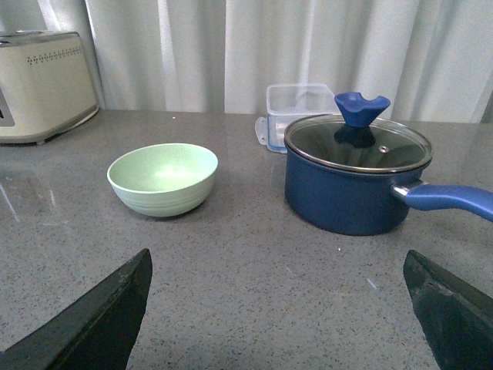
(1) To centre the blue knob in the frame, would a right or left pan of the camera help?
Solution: right
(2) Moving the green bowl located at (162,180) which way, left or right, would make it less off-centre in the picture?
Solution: right
